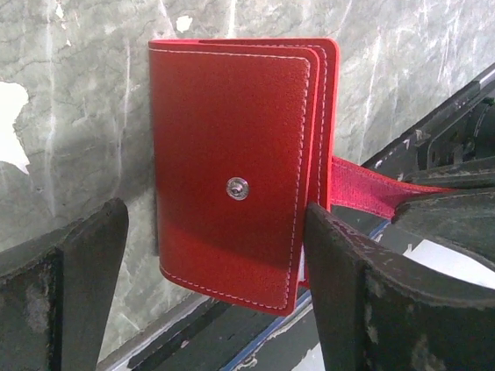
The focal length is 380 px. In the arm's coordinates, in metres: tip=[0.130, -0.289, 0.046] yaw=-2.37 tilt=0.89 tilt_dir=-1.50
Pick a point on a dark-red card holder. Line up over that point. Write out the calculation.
Dark-red card holder: at (235, 170)
Where the gripper would land: (208, 204)
Error right in the image ≈ 0.007 m
Error up in the image ≈ 0.016 m
Image right, in the arm's axes = (cos(yaw), sin(yaw)) = (cos(-2.37), sin(-2.37)) = (-0.717, -0.697)
Image up, in the arm's axes = (-sin(yaw), cos(yaw)) = (0.697, -0.717)
Move = error right × image right + error up × image up = 0.007 × (-0.717, -0.697) + 0.016 × (0.697, -0.717) = (0.006, -0.016) m
New position = tip + move = (0.130, -0.289) + (0.006, -0.016) = (0.136, -0.305) m
Distance to move = √(0.006² + (-0.016)²) = 0.017 m
Lined up already (within 0.02 m)? 0.017 < 0.02, so yes
